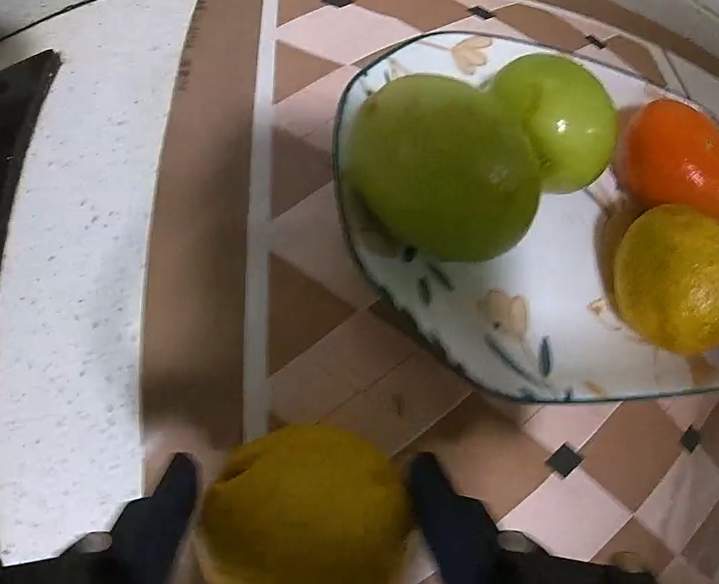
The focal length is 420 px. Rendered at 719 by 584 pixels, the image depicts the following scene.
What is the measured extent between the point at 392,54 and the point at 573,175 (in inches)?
3.31

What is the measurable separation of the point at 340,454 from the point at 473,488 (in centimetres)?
7.0

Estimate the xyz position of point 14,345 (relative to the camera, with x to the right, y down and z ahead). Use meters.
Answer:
(-0.153, 0.019, 0.139)

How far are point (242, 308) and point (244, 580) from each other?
0.10m

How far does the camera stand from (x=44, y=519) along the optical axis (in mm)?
121

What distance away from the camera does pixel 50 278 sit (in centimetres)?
14.8

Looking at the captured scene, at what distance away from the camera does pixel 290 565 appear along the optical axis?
8.0cm

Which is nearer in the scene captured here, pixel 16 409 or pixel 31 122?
pixel 16 409

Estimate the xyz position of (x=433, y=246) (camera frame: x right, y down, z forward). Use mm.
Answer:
(22, -13, 120)

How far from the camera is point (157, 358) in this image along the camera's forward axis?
14.3cm

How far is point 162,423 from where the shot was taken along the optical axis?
137mm

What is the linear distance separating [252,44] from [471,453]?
21.2 cm

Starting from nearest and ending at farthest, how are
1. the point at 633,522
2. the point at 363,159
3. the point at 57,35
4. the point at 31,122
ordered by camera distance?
the point at 363,159
the point at 633,522
the point at 31,122
the point at 57,35

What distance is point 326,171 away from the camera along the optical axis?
0.17 m

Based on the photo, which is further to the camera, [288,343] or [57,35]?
[57,35]

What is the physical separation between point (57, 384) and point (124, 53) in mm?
183

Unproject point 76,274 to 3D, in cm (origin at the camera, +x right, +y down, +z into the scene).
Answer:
(-12.0, -1.1, 14.9)

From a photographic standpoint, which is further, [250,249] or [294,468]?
[250,249]

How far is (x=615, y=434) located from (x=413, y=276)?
4.42 inches

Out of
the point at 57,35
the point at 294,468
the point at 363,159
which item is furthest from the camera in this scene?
the point at 57,35

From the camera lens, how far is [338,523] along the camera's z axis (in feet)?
0.28

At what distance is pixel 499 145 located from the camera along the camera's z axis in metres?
0.11

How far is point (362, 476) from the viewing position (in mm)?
95
